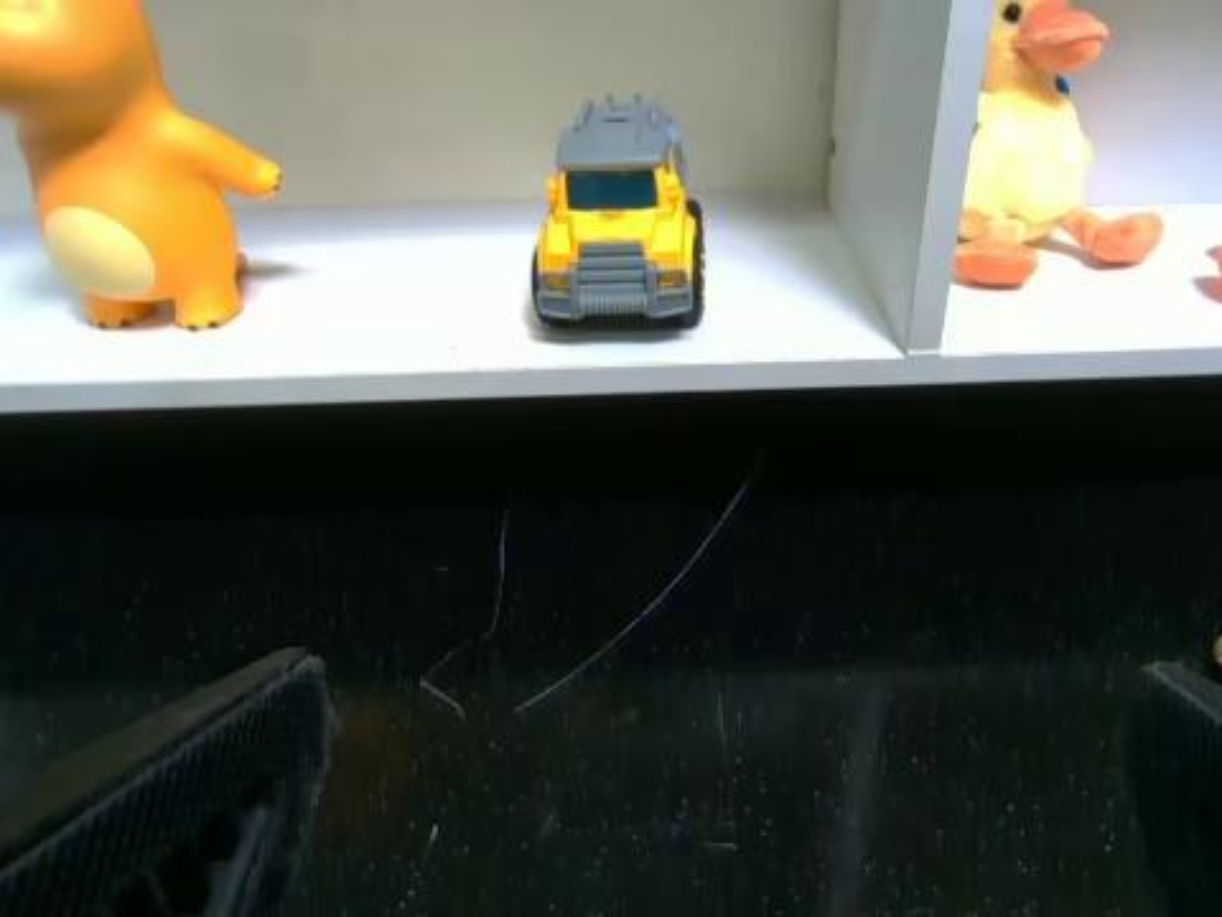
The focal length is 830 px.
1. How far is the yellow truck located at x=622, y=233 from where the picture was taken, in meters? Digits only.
0.284
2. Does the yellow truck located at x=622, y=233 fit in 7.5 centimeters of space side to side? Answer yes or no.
Yes.
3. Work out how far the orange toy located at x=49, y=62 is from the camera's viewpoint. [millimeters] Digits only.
264
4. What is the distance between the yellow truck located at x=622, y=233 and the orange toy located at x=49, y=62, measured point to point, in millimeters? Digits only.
192
